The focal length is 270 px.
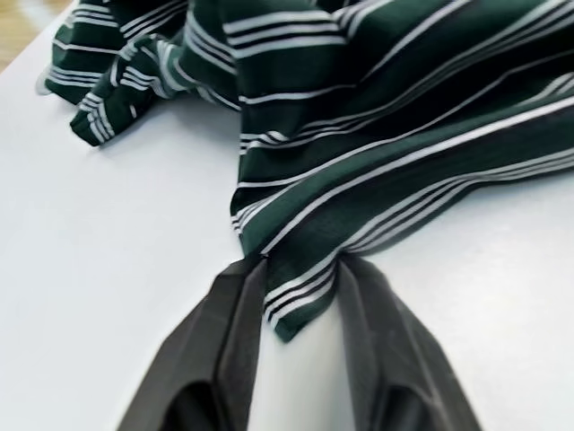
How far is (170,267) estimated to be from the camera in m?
0.123

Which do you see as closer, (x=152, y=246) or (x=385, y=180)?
(x=385, y=180)

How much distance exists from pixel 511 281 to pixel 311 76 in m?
0.092

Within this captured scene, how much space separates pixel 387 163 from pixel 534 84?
52 mm

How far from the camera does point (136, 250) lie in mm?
132

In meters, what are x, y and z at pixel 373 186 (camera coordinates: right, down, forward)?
(0.028, -0.016, 0.094)

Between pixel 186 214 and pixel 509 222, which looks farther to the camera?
pixel 186 214

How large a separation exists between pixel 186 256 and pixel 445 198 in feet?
0.349

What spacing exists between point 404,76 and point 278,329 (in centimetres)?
9.3

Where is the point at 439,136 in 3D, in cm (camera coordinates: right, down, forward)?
(4.7, -3.1, 8.7)

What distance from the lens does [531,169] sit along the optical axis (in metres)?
0.087

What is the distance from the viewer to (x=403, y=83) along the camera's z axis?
0.089 meters

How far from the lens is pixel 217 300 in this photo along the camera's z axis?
0.224 feet

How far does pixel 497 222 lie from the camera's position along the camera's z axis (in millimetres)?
93

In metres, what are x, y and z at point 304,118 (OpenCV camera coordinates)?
(0.004, -0.042, 0.100)

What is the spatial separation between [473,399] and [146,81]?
0.697 ft

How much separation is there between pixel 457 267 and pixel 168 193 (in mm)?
135

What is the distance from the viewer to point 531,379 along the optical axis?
7.5 centimetres

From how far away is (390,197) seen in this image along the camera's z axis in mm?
95

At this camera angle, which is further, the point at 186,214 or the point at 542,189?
the point at 186,214

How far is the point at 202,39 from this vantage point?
101 millimetres
